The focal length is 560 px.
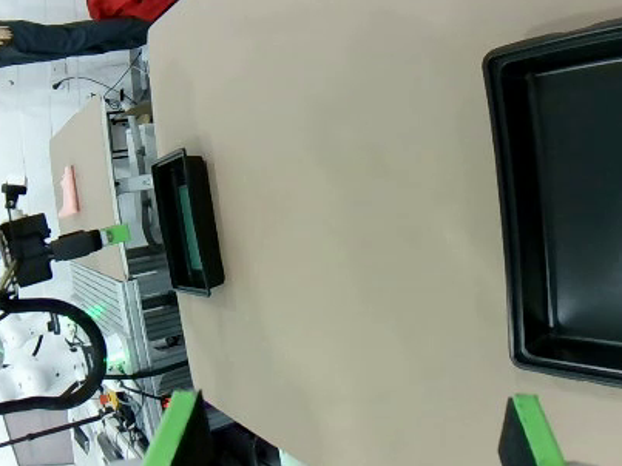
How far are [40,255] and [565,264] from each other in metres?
0.616

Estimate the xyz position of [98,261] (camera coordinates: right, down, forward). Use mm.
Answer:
(-791, 101, 1940)

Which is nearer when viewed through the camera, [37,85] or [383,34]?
[383,34]

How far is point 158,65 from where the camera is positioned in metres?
0.787

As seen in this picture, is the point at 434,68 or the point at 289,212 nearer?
the point at 434,68

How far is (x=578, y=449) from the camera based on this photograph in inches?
12.35

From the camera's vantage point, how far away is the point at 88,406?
230.2 cm

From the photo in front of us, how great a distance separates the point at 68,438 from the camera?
266.2 centimetres

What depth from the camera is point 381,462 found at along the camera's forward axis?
49.2 cm

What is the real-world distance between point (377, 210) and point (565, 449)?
0.235 m

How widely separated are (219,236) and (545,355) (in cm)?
47.3

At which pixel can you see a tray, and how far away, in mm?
[618, 198], 272 mm

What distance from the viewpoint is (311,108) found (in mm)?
492

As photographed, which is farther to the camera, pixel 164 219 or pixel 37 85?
pixel 37 85

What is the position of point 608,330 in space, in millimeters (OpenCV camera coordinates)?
(174, 57, 287)

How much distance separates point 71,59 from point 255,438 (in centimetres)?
242.0

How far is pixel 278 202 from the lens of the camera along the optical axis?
0.564 m

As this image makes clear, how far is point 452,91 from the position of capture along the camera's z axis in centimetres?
36.0
